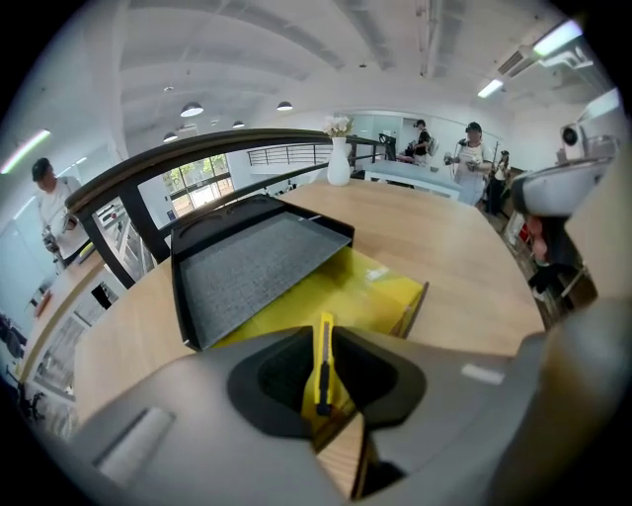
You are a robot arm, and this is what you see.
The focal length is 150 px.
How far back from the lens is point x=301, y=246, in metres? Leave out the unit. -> 0.189
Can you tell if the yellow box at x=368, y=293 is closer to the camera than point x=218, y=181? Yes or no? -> Yes.
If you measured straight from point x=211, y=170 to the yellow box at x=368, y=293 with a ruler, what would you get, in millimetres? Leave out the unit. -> 8448
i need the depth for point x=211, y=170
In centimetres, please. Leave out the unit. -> 556.4
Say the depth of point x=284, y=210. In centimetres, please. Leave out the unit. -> 26.7
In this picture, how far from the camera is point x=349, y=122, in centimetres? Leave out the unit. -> 47.4
